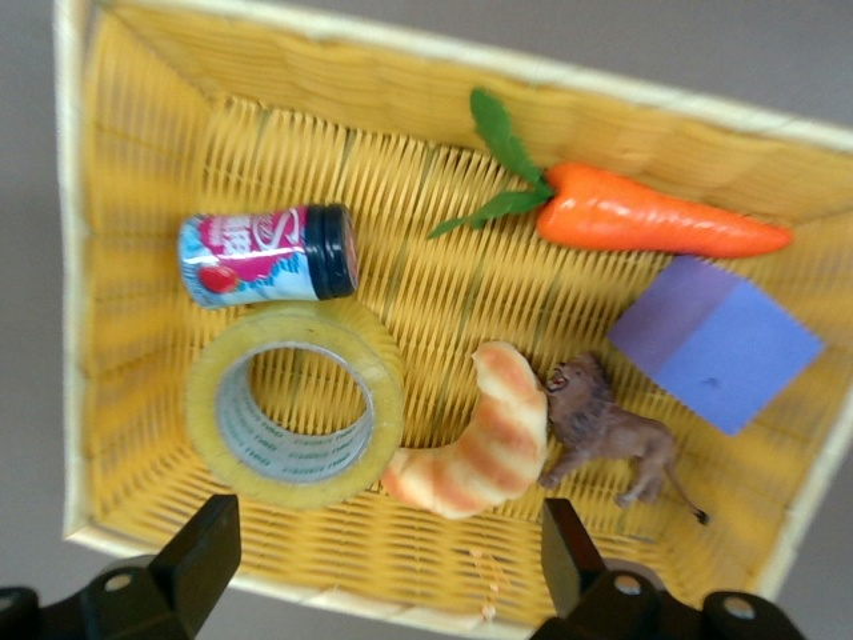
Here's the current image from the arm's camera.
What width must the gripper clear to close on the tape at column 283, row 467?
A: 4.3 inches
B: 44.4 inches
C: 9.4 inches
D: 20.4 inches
A
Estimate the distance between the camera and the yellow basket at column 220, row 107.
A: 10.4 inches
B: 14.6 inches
A
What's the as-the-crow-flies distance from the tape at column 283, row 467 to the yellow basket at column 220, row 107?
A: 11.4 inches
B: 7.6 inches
B
